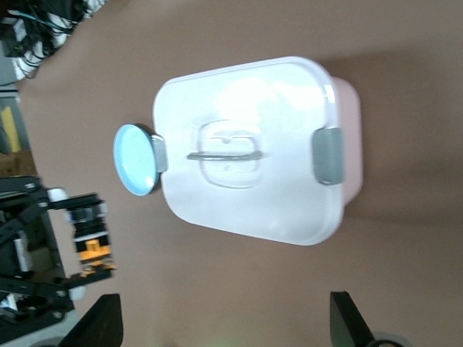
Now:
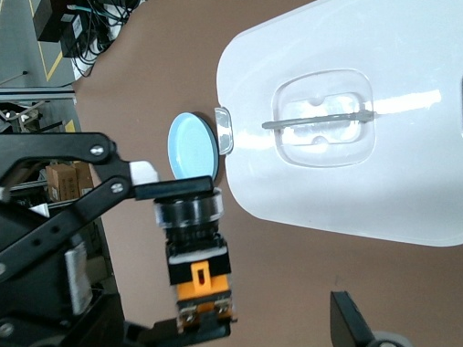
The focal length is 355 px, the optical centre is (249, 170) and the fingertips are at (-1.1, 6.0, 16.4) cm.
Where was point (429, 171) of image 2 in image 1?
[294, 196]
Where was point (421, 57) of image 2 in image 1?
[287, 122]
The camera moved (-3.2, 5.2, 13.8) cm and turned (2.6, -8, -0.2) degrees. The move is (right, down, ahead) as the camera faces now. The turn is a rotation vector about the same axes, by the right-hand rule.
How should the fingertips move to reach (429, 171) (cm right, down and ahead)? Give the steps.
Same point in image 1: (294, 196)
Lens distortion: small
Without the rotation = (294, 196) rotated by (-2.6, 8, 0.2) degrees = (346, 214)
Disparity in x = 346 - 429 = -83 px
Pixels from centre = 346 - 249 = 97 px
Depth = (focal length * move right - pixels from centre * move ahead) / disparity = (355 * (-3.2) - 97 * 13.8) / (-83) = (-1136 - 1338.6) / (-83) = -2474.6 / (-83) = 29.8 cm
Right of the camera = (x - centre x) * depth / focal length = (429 - 249) * 29.8 / 355 = 15.1 cm
Down from the camera = (y - centre y) * depth / focal length = (171 - 170) * 29.8 / 355 = 0.1 cm
Offset = (right, down, depth) - fingertips = (15.1, 0.1, 29.8) - (-1.1, 6.0, 16.4) = (16.2, -5.9, 13.4) cm
Would closing now pinch that exact spot? no
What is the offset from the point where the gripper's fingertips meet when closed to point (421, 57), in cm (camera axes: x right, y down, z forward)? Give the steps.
Same point in image 1: (287, 122)
Lens distortion: small
Without the rotation = (287, 122) rotated by (-2.6, 8, 0.2) degrees = (338, 138)
Disparity in x = 338 - 421 = -83 px
Pixels from centre = 338 - 249 = 89 px
Depth = (focal length * move right - pixels from centre * move ahead) / disparity = (355 * (-3.2) - 89 * 13.8) / (-83) = (-1136 - 1228.2) / (-83) = -2364.2 / (-83) = 28.5 cm
Right of the camera ~ 14.0 cm
Down from the camera ~ -9.2 cm
Offset = (right, down, depth) - fingertips = (14.0, -9.2, 28.5) - (-1.1, 6.0, 16.4) = (15.1, -15.2, 12.1) cm
Would closing now pinch that exact spot? no
